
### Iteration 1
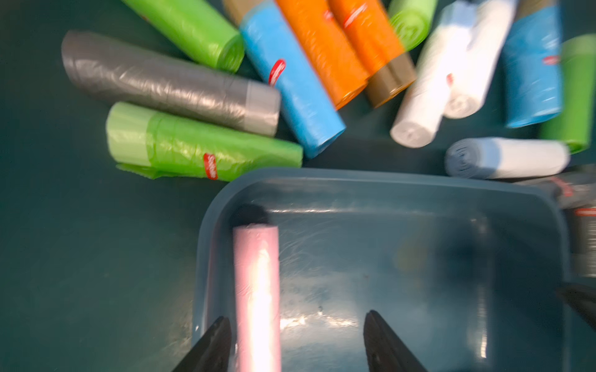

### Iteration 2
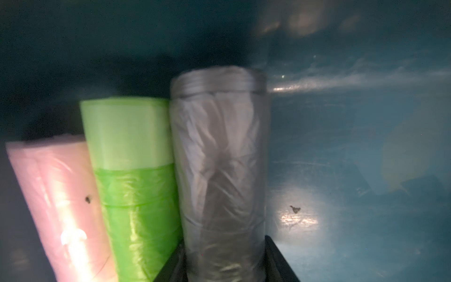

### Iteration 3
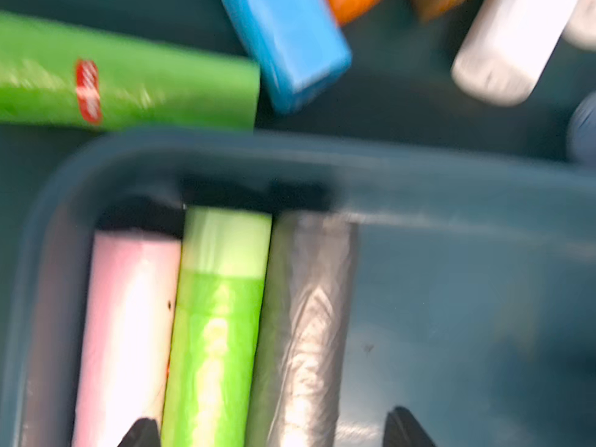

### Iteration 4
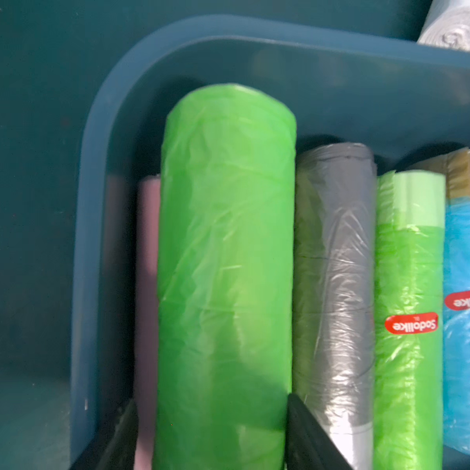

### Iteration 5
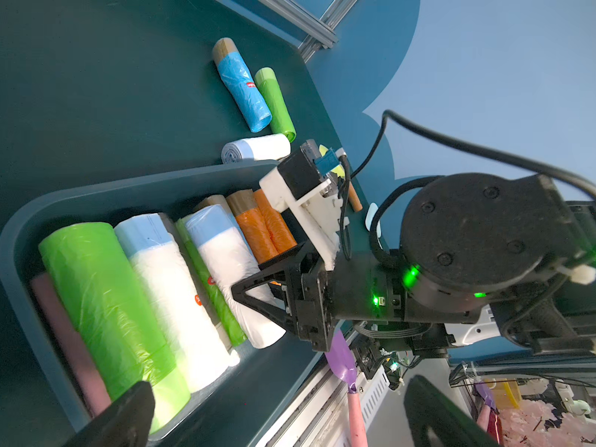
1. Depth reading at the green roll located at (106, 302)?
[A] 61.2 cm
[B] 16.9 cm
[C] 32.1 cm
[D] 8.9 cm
B
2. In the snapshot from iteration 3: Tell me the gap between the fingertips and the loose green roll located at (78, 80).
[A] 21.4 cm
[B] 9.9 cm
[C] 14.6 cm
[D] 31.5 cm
C
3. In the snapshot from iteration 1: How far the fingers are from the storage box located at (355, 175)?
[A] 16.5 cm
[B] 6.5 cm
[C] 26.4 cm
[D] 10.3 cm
D
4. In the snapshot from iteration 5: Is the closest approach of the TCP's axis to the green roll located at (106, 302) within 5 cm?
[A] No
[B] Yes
A
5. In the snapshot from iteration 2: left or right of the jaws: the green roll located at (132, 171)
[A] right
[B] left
B
